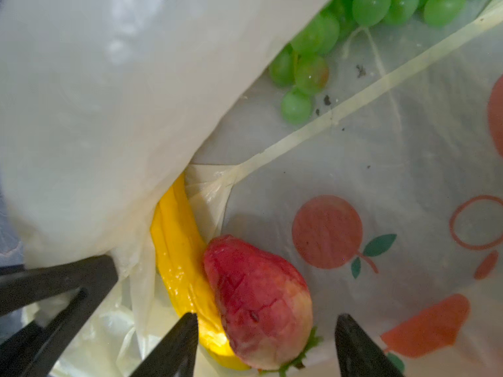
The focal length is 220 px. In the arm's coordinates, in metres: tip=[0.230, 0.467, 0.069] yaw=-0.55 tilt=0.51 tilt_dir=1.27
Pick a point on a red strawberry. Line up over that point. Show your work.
Red strawberry: at (258, 285)
Going straight down, the gripper lands at: (267, 316)
Error right in the image: about -0.004 m
Error up in the image: about 0.013 m
Image right, in the arm's axes = (cos(yaw), sin(yaw)) = (cos(-0.55), sin(-0.55)) = (0.853, -0.523)
Image up, in the arm's axes = (-sin(yaw), cos(yaw)) = (0.523, 0.853)
Move = error right * image right + error up * image up = -0.004 * (0.853, -0.523) + 0.013 * (0.523, 0.853) = (0.003, 0.013) m
Goal = tip + move = (0.230, 0.467) + (0.003, 0.013) = (0.233, 0.480) m
Length of the move = sqrt(0.003^2 + 0.013^2) = 0.013 m
Already lined up (within 0.02 m)? 0.013 < 0.02, so yes
